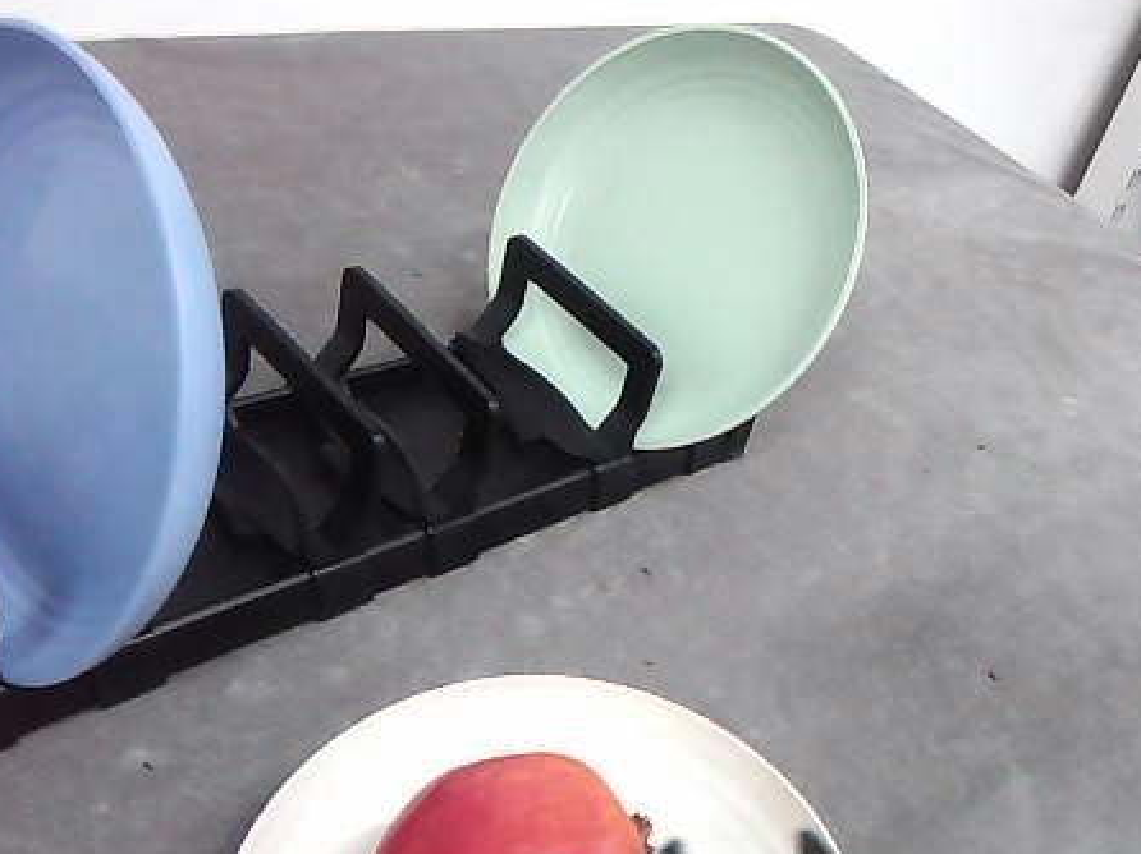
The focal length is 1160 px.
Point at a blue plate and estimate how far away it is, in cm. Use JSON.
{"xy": [57, 372], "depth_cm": 38.6}
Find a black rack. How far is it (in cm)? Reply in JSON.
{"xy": [369, 479], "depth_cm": 43.7}
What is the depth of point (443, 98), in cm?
80.3
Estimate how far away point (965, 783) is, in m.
0.49
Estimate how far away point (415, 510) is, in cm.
47.5
